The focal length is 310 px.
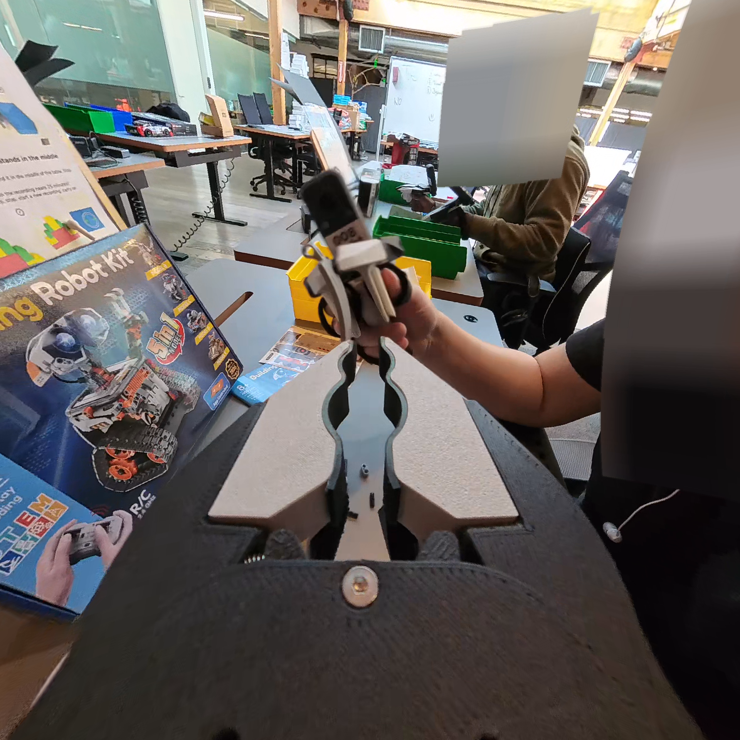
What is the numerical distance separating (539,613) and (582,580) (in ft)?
0.045

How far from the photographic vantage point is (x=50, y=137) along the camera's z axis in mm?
335

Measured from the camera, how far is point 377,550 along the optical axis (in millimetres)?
331

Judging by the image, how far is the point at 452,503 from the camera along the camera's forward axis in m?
0.067

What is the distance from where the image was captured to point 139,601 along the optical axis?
52 mm

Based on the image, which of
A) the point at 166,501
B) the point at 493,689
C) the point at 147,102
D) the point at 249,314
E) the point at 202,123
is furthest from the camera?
the point at 147,102

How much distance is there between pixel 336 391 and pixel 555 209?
1.227 m

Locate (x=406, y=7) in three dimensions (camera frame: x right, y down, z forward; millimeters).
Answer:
(585, -5825, 4984)

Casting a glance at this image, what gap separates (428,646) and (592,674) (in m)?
0.022

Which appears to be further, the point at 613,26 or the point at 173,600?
the point at 613,26

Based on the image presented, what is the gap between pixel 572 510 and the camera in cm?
6.5

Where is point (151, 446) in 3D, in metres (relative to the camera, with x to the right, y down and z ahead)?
(-0.225, 0.079, 0.320)

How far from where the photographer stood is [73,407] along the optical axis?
0.261m

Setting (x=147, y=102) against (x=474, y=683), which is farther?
(x=147, y=102)

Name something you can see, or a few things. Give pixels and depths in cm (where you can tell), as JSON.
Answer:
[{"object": "grey table", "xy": [256, 288], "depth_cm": 73.9}, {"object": "blue robot kit box", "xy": [108, 360], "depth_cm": 29.3}, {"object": "green bin", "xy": [424, 240], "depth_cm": 88.7}, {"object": "yellow bin", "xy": [304, 291]}]

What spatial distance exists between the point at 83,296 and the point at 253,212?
3.866 metres

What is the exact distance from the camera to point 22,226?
12.15 inches

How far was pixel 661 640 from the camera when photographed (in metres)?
0.270
